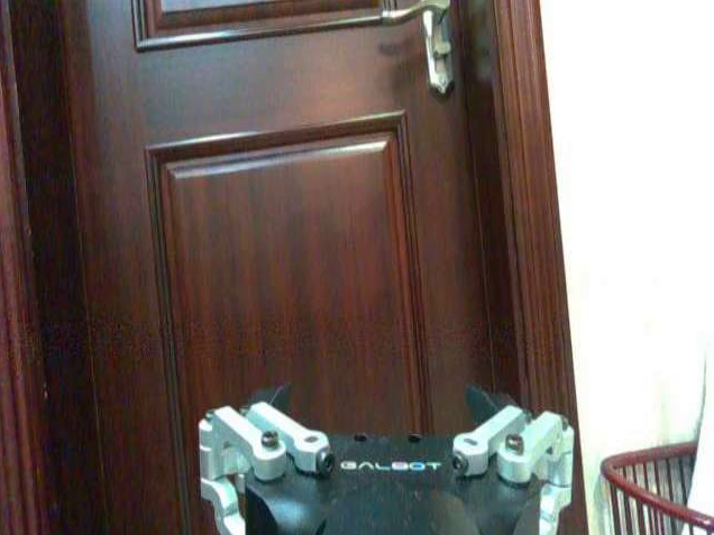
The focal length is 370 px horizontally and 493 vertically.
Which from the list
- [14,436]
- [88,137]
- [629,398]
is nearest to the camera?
[14,436]

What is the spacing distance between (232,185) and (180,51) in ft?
0.619

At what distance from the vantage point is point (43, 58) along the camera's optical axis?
0.554 metres

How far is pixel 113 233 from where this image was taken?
23.62 inches

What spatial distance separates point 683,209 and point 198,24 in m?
0.802

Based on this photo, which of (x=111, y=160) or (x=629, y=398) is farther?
(x=111, y=160)

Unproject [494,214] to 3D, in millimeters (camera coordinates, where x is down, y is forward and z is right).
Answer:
(-62, 580, 218)

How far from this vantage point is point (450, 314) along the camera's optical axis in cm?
63.2

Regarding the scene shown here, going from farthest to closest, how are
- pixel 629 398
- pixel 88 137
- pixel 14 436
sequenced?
1. pixel 88 137
2. pixel 629 398
3. pixel 14 436

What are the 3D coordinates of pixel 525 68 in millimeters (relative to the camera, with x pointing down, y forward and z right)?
(-216, 532, 245)

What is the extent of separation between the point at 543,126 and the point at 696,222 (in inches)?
10.59

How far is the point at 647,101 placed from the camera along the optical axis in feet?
1.816

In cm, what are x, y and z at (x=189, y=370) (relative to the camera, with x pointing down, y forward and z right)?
(12.9, 60.9, -28.0)

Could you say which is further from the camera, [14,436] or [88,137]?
[88,137]

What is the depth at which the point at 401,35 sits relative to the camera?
0.639 meters

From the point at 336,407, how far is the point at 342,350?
74mm

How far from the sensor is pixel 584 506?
51.4cm

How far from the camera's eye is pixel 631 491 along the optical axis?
18.34 inches

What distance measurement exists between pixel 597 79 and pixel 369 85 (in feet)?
1.158

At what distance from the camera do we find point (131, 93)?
606 mm

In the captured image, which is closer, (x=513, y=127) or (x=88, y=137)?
(x=513, y=127)

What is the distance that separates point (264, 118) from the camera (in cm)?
62.1

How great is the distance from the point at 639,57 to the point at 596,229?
0.686ft
